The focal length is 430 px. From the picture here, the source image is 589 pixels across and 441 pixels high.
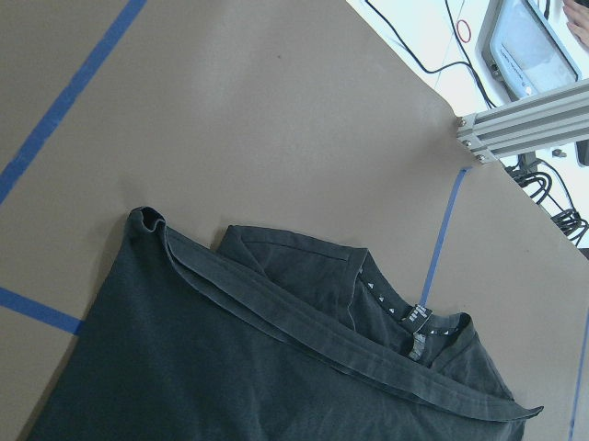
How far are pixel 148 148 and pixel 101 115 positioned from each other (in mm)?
39

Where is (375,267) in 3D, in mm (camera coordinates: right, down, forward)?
(83, 46, 438)

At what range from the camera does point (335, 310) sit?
0.406 metres

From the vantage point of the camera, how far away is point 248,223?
367 mm

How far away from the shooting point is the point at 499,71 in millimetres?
785

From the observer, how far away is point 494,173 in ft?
1.922

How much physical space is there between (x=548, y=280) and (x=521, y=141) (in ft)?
0.859

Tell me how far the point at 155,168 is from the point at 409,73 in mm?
327

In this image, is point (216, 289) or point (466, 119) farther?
point (466, 119)

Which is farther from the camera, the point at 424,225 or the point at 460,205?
the point at 460,205

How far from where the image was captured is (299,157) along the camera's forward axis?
0.403 m

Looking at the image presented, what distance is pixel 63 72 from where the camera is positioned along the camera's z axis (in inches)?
11.69

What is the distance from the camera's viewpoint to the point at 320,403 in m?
0.387

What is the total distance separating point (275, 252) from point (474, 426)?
0.332m

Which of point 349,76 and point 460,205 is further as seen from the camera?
point 460,205

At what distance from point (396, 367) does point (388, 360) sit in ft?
0.041

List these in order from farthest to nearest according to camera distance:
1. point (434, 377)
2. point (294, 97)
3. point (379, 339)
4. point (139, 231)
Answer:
point (434, 377)
point (379, 339)
point (294, 97)
point (139, 231)

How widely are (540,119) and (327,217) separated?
0.266m

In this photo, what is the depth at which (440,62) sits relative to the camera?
718 millimetres

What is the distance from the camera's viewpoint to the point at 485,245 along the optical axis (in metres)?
0.559

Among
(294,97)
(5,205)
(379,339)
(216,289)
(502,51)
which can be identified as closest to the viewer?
(5,205)

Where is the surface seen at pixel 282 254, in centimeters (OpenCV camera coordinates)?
(-1.1, 2.8, 37.8)

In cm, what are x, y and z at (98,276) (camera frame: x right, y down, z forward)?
(-13.7, 3.7, 29.9)
